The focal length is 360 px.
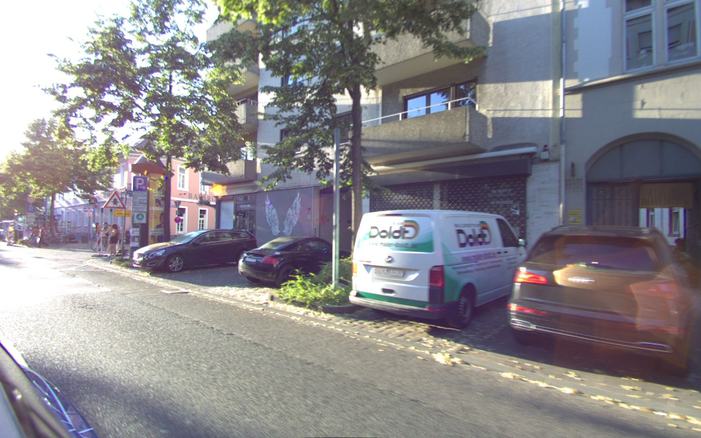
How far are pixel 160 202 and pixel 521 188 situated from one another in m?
15.7

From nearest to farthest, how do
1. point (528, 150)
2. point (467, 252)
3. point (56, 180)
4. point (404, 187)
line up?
1. point (467, 252)
2. point (528, 150)
3. point (404, 187)
4. point (56, 180)

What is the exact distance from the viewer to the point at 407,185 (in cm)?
1329

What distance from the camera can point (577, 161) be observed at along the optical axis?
393 inches

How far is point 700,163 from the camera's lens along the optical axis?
28.3 feet

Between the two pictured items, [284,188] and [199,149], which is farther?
[284,188]

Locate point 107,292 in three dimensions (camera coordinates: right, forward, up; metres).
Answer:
(-5.80, 8.90, -1.79)

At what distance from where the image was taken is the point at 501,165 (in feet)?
35.8

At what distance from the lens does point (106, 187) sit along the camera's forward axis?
34.0m

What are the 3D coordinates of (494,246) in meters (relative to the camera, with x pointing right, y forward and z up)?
(2.75, 6.70, -0.51)

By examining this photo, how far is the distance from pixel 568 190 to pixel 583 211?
69 cm

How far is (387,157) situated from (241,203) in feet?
35.7

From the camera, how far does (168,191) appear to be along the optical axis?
15.6 meters

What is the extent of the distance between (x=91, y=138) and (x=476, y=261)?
53.1 ft

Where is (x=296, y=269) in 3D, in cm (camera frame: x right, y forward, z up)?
(-130, 980, -134)

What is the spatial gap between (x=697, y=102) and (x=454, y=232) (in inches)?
298

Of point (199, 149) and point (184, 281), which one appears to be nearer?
point (184, 281)

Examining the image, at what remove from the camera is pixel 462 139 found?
10.7 meters

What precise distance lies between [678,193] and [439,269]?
66.6ft

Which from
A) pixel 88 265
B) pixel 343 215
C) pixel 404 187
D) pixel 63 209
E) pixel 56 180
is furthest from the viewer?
pixel 63 209

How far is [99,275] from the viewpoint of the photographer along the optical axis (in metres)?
12.4

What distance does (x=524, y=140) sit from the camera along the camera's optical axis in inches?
431

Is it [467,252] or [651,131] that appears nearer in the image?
[467,252]
